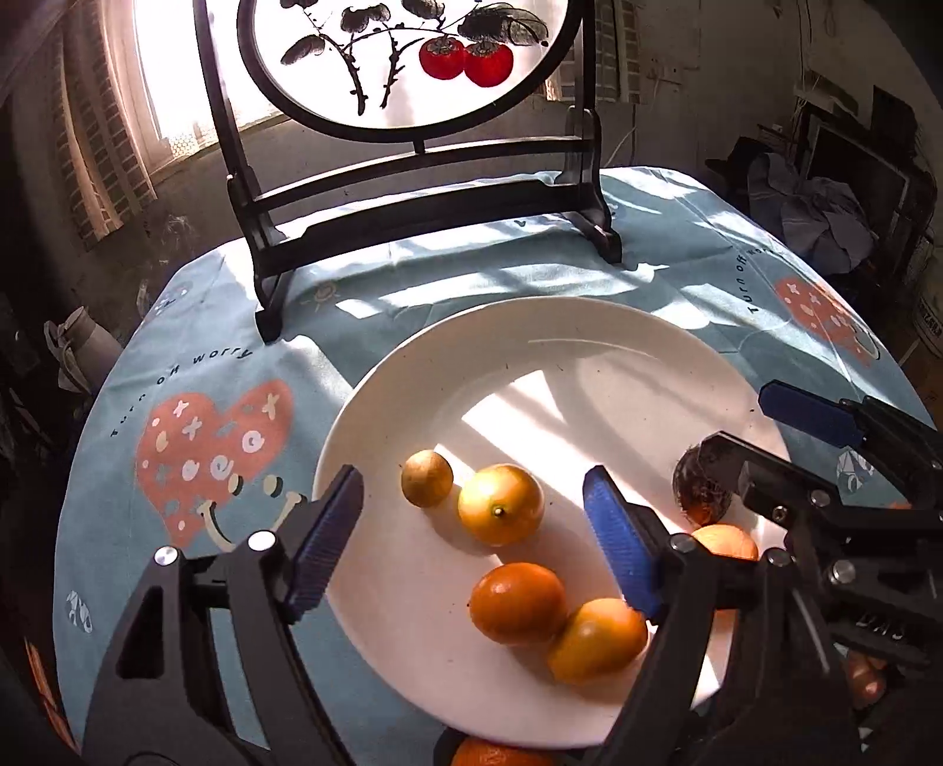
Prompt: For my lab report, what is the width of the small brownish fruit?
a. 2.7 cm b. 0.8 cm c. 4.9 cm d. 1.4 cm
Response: a

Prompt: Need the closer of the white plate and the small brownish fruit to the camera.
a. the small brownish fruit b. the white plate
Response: a

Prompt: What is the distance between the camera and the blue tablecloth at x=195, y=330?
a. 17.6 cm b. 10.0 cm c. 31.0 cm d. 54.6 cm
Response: c

